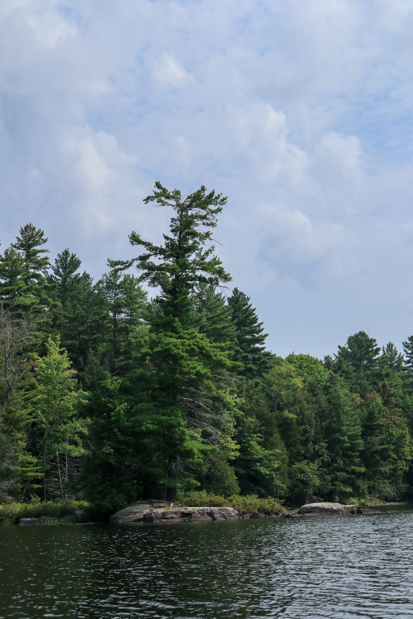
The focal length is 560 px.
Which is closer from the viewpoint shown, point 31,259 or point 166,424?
point 166,424

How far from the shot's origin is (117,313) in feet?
256

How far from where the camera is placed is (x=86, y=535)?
32812mm

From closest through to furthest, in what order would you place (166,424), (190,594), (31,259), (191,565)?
(190,594), (191,565), (166,424), (31,259)

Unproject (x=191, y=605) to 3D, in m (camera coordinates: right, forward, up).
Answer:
(-0.41, 14.70, -7.76)

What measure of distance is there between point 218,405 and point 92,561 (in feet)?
91.9

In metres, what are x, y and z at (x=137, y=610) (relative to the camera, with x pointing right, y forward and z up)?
(-1.76, 14.34, -7.70)

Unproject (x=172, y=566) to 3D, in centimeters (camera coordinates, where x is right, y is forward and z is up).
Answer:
(-128, 2077, -953)

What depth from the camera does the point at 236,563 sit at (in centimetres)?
2155

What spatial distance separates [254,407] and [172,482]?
2387cm

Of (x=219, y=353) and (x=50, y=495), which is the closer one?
(x=219, y=353)

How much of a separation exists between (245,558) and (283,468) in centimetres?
4304

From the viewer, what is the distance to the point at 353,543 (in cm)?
2802

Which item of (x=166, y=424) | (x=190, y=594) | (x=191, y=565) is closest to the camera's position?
(x=190, y=594)

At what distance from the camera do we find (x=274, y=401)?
7231 centimetres

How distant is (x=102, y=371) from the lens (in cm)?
4841

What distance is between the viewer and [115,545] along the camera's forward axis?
27641 millimetres

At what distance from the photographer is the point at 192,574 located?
19.2 metres

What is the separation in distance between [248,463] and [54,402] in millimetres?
22277

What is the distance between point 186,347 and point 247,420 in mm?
19753

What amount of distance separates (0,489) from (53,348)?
17774 millimetres

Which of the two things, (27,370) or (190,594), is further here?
(27,370)

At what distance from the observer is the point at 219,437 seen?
48.9 metres
